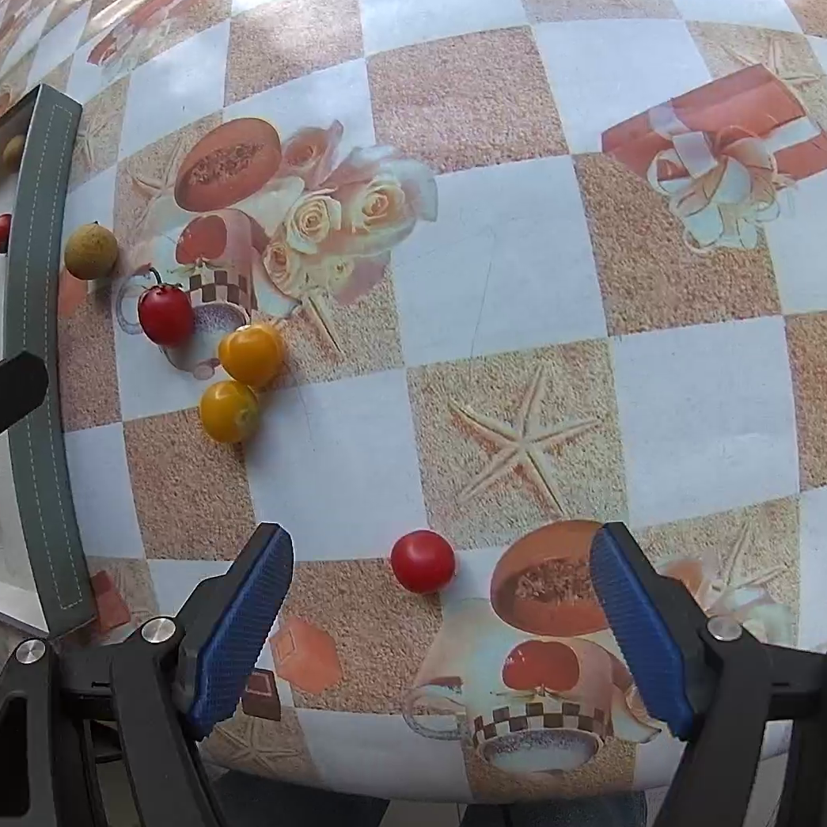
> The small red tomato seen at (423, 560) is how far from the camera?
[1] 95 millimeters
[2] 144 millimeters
2
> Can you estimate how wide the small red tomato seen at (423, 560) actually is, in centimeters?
2.0 centimeters
